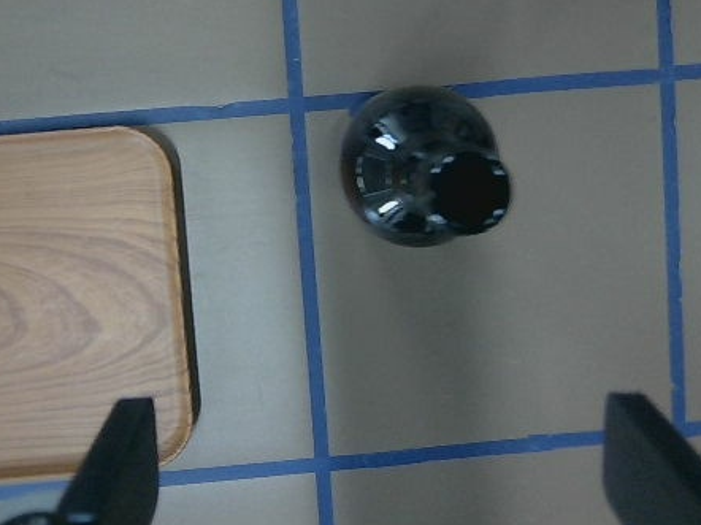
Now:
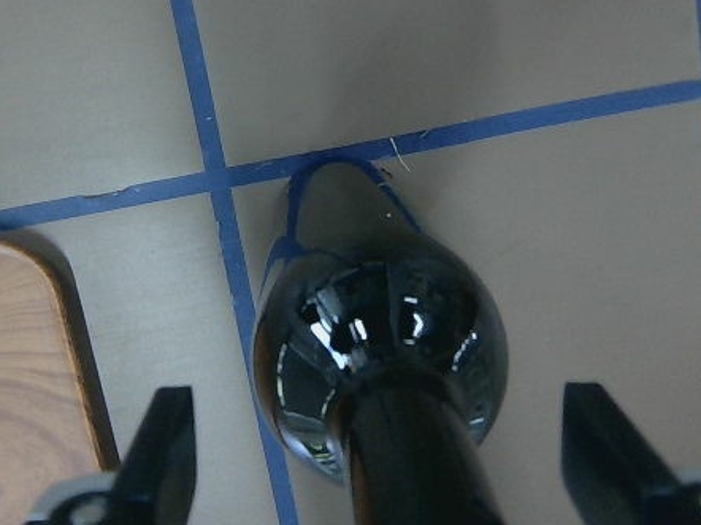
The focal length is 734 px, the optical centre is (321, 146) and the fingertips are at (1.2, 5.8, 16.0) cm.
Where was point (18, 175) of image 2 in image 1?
[151, 85]
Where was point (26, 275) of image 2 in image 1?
[148, 159]
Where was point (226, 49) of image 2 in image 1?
[314, 10]
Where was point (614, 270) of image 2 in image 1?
[584, 207]
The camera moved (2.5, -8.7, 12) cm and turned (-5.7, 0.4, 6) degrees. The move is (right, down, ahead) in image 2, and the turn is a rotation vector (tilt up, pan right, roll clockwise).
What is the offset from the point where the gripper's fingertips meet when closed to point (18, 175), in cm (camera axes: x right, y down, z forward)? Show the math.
Same point in image 1: (151, 85)
Lens distortion: small
With the camera's turn undone = (151, 85) rotated by (5.7, -0.4, -6) degrees = (134, 29)
Parallax in y = 29 − 175 = -146 px
Pixels from centre = 29 − 146 = -117 px
Depth = (focal length × move down − pixels from centre × move ahead) ÷ parallax = (734 × (-8.7) − (-117) × 12) ÷ (-146) = (-6385.8 − (-1404)) ÷ (-146) = -4981.8 ÷ (-146) = 34.1 cm
Right of the camera = (x − centre x) × depth ÷ focal length = (18 − 321) × 34.1 ÷ 734 = -14.1 cm
Down from the camera = (y − centre y) × depth ÷ focal length = (175 − 146) × 34.1 ÷ 734 = 1.3 cm
From the fingertips = (right, down, depth) − fingertips = (-14.1, 1.3, 34.1) − (1.2, 5.8, 16.0) = (-15.3, -4.5, 18.1) cm
Would the fingertips close on that exact spot? no
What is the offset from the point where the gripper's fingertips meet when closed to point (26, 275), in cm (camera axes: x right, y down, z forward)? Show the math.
Same point in image 1: (148, 159)
Lens distortion: small
With the camera's turn undone = (148, 159) rotated by (5.7, -0.4, -6) degrees = (141, 104)
Parallax in y = 104 − 275 = -171 px
Pixels from centre = 104 − 146 = -42 px
Depth = (focal length × move down − pixels from centre × move ahead) ÷ parallax = (734 × (-8.7) − (-42) × 12) ÷ (-171) = (-6385.8 − (-504)) ÷ (-171) = -5881.8 ÷ (-171) = 34.4 cm
Right of the camera = (x − centre x) × depth ÷ focal length = (26 − 321) × 34.4 ÷ 734 = -13.8 cm
Down from the camera = (y − centre y) × depth ÷ focal length = (275 − 146) × 34.4 ÷ 734 = 6.0 cm
From the fingertips = (right, down, depth) − fingertips = (-13.8, 6.0, 34.4) − (1.2, 5.8, 16.0) = (-15.0, 0.2, 18.4) cm
Would the fingertips close on that exact spot? no
